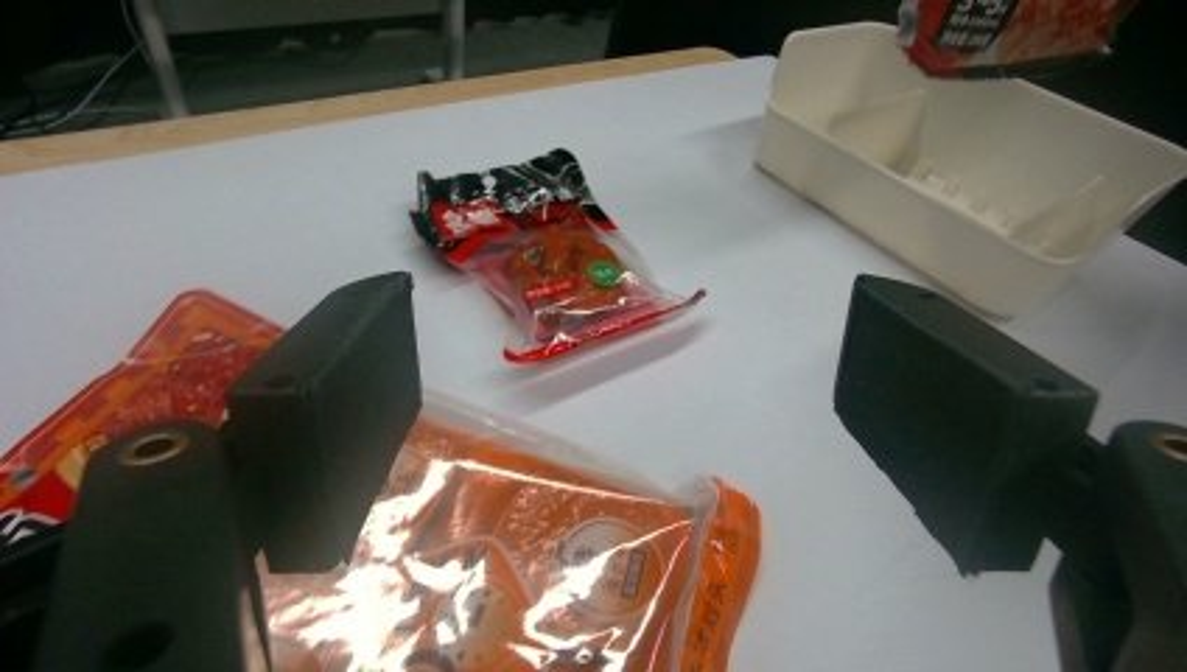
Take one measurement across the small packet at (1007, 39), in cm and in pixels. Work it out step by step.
Physical size ~ 11.0 cm
Opposite edges: (900, 39), (1110, 39)
Size in the image = 1110 - 900 = 210 px
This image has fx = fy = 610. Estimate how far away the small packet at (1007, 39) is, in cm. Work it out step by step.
Depth = focal length * physical size / size in the image = 610 * 11.0 / 210 = 32.0 cm
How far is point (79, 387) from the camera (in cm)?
23.6
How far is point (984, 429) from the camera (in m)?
0.076
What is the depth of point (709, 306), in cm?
33.8
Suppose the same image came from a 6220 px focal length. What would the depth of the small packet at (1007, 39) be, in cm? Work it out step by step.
Depth = focal length * physical size / size in the image = 6220 * 11.0 / 210 = 325.8 cm
